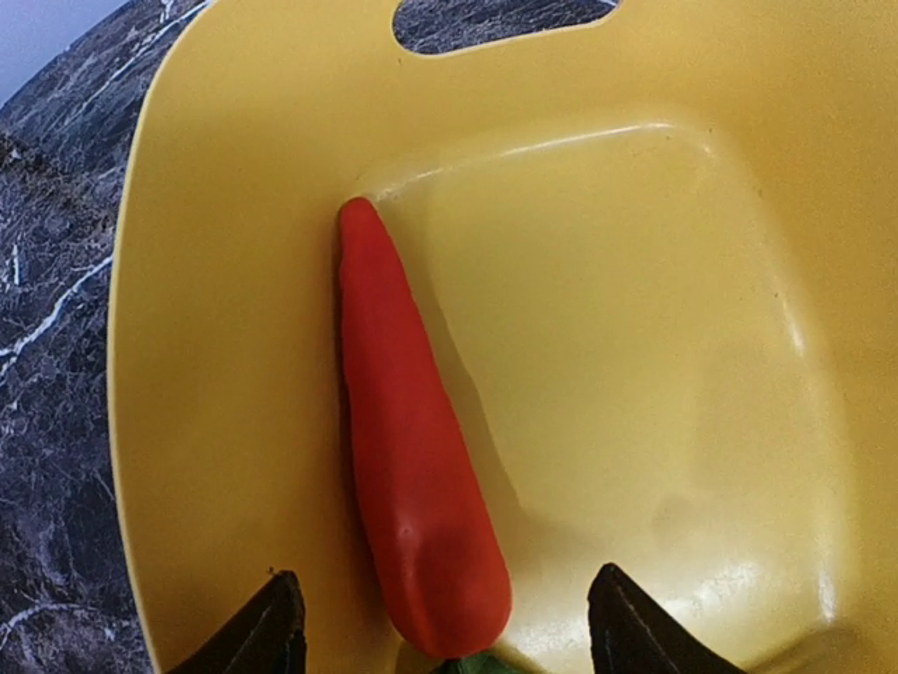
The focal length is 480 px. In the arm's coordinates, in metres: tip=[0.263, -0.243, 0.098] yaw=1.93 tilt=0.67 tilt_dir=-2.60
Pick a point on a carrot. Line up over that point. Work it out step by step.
Carrot: pixel (441, 567)
Spot straight below the gripper: (470, 548)
Offset right in the image: about -0.008 m
Offset up in the image: about -0.005 m
Image right, in the arm's axes = (cos(yaw), sin(yaw)) = (cos(1.93), sin(1.93)) = (-0.352, 0.936)
Image up, in the arm's axes = (-sin(yaw), cos(yaw)) = (-0.936, -0.352)
Move = offset right * image right + offset up * image up = -0.008 * (-0.352, 0.936) + (-0.005) * (-0.936, -0.352) = (0.007, -0.006) m
Target = tip + move = (0.263, -0.243) + (0.007, -0.006) = (0.270, -0.249) m
Distance to move = sqrt(0.007^2 + (-0.006)^2) = 0.009 m
Already lined up (within 0.02 m)? 0.009 < 0.02, so yes
